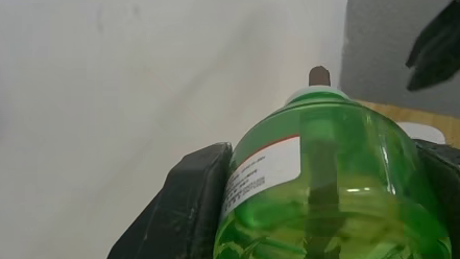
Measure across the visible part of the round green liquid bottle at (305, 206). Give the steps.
True size ≈ 4.0 cm
Opposite edges: (226, 191), (447, 235)
Size in pixels = sqrt((447 - 226)^2 + (235 - 191)^2) = 225 px
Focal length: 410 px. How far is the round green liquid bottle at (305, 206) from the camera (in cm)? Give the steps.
Depth = focal length * true size / size in pixels = 410 * 4.0 / 225 = 7.3 cm
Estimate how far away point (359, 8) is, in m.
0.645
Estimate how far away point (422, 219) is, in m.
0.068
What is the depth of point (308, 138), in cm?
7.6
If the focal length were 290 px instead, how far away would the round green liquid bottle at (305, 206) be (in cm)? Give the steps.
Depth = focal length * true size / size in pixels = 290 * 4.0 / 225 = 5.2 cm
